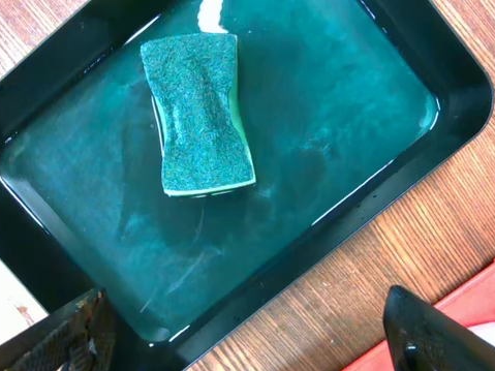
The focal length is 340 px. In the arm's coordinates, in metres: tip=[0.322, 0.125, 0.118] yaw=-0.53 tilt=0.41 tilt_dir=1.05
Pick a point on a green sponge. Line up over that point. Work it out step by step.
Green sponge: at (190, 61)
Spot straight below the gripper: (248, 228)
Gap right in the image ≈ -0.033 m
Gap up in the image ≈ 0.100 m
Image right, in the arm's axes = (cos(yaw), sin(yaw)) = (cos(-0.53), sin(-0.53)) = (0.863, -0.506)
Image up, in the arm's axes = (-sin(yaw), cos(yaw)) = (0.506, 0.863)
Move = gap right * image right + gap up * image up = -0.033 * (0.863, -0.506) + 0.100 * (0.506, 0.863) = (0.022, 0.103) m
Target = tip + move = (0.322, 0.125) + (0.022, 0.103) = (0.344, 0.228) m
Distance to move = sqrt(0.022^2 + 0.103^2) = 0.105 m
Lined up already (within 0.02 m)? 0.105 >= 0.02, so no
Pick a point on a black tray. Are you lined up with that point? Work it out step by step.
Black tray: at (25, 238)
Spot straight below the gripper: (248, 228)
Gap right in the image ≈ -0.145 m
Gap up in the image ≈ -0.006 m
Image right, in the arm's axes = (cos(yaw), sin(yaw)) = (cos(-0.53), sin(-0.53)) = (0.863, -0.506)
Image up, in the arm's axes = (-sin(yaw), cos(yaw)) = (0.506, 0.863)
Move = gap right * image right + gap up * image up = -0.145 * (0.863, -0.506) + (-0.006) * (0.506, 0.863) = (-0.128, 0.068) m
Target = tip + move = (0.322, 0.125) + (-0.128, 0.068) = (0.194, 0.193) m
Distance to move = sqrt((-0.128)^2 + 0.068^2) = 0.145 m
Lined up (within 0.02 m)? 0.145 >= 0.02, so no
